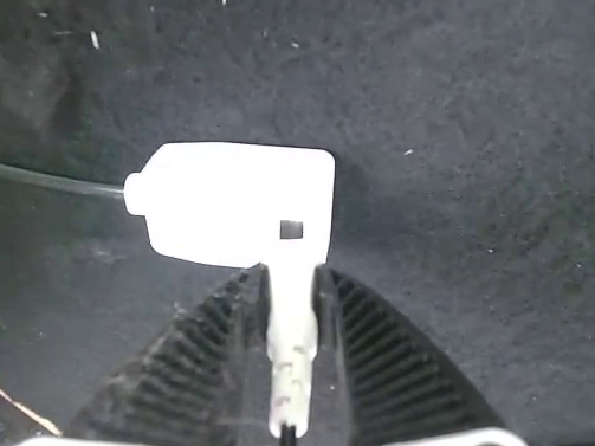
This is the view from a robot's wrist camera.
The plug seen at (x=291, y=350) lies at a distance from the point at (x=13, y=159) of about 4.0 inches.
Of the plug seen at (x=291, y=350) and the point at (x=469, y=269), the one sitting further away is the point at (x=469, y=269).
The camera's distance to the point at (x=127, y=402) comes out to 3.5 inches.
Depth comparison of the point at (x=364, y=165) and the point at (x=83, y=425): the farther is the point at (x=364, y=165).
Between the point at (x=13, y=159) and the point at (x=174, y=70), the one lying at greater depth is the point at (x=13, y=159).
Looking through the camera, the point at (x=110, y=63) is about 5.4 inches away.
